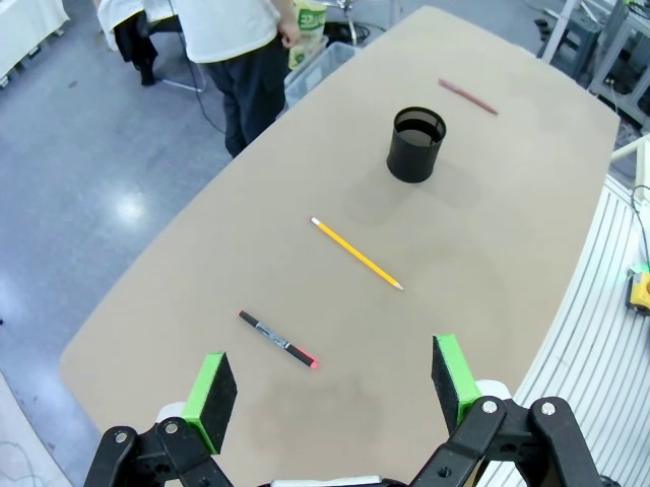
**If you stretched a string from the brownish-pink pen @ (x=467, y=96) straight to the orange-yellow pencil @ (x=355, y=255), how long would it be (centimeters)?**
43.0 centimeters.

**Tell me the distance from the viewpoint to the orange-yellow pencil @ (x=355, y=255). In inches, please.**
22.0 inches.

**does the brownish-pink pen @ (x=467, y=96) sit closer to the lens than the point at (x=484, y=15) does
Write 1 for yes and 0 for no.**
1

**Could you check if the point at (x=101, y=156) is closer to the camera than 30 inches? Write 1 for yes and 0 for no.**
0

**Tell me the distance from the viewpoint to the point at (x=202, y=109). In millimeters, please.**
1936 millimeters.

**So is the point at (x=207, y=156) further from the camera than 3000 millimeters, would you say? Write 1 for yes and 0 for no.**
0

